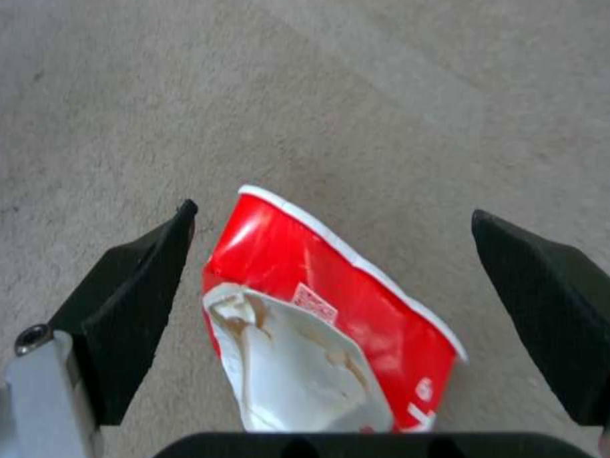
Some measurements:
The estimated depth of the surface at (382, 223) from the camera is 0.23 meters.
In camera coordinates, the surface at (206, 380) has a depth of 0.20 meters.
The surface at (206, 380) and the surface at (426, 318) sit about 0.14 meters from each other.
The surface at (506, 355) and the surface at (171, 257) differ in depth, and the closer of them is the surface at (171, 257).
